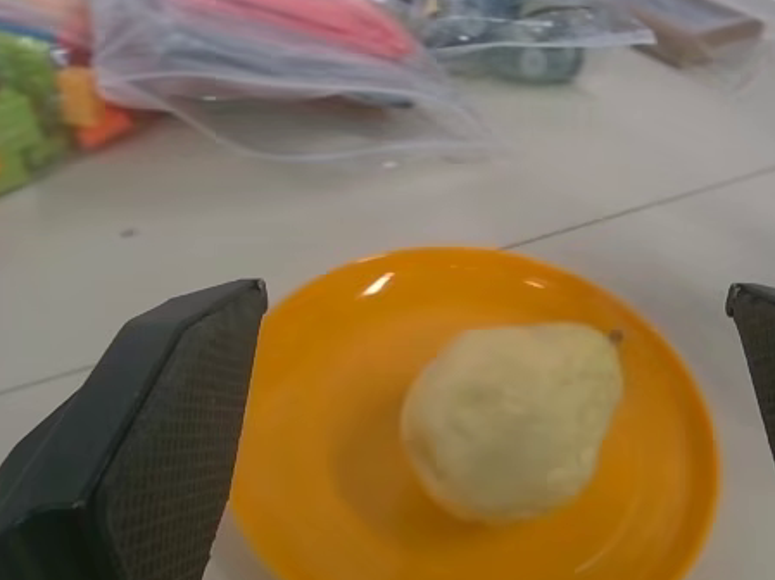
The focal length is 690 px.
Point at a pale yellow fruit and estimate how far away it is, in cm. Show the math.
Pixel: (508, 415)
Edge pixels: (403, 433), (611, 415)
Apparent span = √((611 - 403)² + (433 - 415)²) = 209 px
True span ≈ 7.1 cm
Depth = focal length × true span / apparent span = 690 × 7.1 / 209 = 23.4 cm
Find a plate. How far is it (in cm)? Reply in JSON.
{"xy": [330, 504], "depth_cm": 24.4}
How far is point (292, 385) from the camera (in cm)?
28.1
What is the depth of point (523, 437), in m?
0.21
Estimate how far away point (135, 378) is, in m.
0.07
